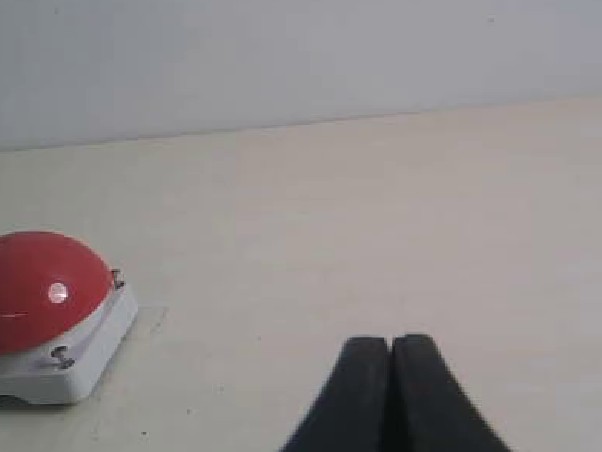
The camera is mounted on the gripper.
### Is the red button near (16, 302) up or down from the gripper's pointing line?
down

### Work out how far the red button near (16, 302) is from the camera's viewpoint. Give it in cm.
38.7 centimetres

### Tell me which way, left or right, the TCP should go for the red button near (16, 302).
left

